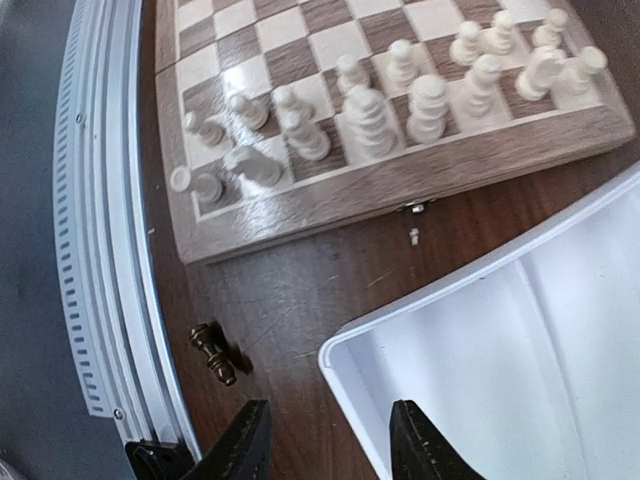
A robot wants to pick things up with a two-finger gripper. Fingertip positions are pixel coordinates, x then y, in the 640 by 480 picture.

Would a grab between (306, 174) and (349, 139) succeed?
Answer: No

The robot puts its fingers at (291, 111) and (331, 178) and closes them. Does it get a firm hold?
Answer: Yes

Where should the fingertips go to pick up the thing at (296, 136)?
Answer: [[295, 108], [326, 182]]

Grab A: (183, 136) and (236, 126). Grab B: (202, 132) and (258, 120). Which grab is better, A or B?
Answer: A

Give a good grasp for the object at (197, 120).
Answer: [[188, 136], [230, 126]]

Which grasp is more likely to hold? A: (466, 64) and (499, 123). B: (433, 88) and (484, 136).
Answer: A

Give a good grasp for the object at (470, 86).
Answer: [[450, 72], [502, 119]]

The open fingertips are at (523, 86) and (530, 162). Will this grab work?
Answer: No

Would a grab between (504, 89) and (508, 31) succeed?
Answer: No

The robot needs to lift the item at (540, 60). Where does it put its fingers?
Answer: [[529, 55], [539, 110]]

